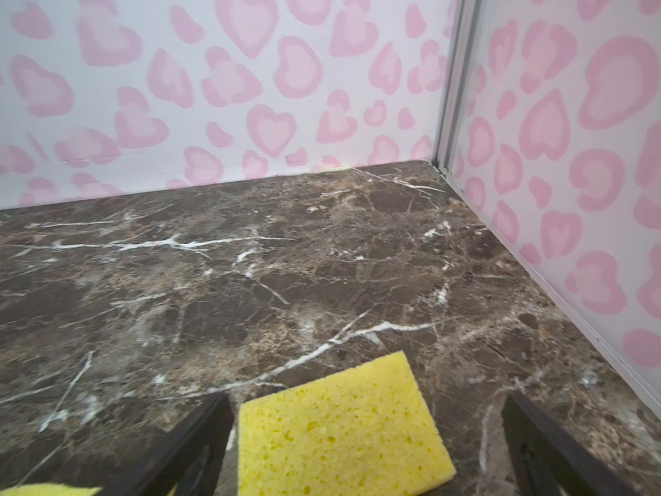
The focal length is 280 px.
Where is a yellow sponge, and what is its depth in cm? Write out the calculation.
Pixel: (338, 437)
Endpoints: (239, 479), (430, 415)
Span in pixels = sqrt((430 - 239)^2 + (479 - 415)^2) = 201 px
Physical span: about 12.4 cm
Depth = focal length * physical span / span in pixels = 280 * 12.4 / 201 = 17.3 cm
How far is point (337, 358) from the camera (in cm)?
23.1
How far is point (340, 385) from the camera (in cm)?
20.3
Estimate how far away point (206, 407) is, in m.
0.084
